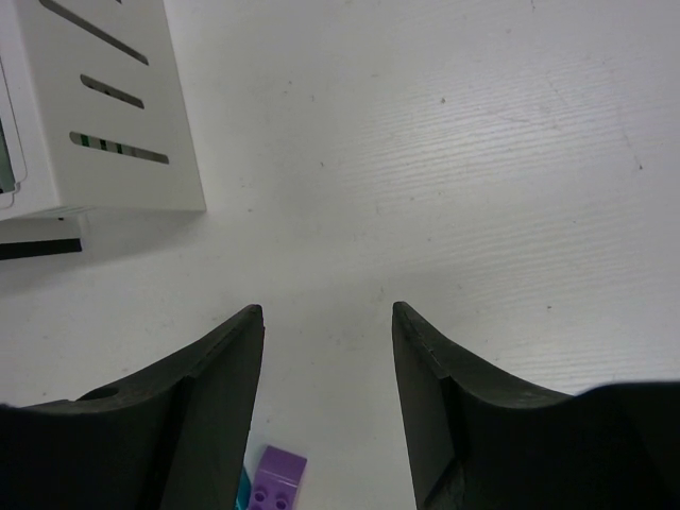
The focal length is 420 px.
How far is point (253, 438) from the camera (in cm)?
31.4
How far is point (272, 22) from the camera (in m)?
0.280
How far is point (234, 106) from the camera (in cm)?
29.0
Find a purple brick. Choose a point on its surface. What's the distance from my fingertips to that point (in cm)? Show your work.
Where the fingertips would meet: pixel (327, 312), depth ≈ 14.9 cm
Purple brick: pixel (282, 468), depth ≈ 29.9 cm
Ahead = object depth − fingertip depth = 29.9 − 14.9 = 15.0 cm
Right of the fingertips ≈ -3.8 cm
Down from the fingertips ≈ 13.1 cm
Straight-line distance = √(ahead² + right² + down²) = √(15.0² + (-3.8)² + 13.1²) = 20.3 cm
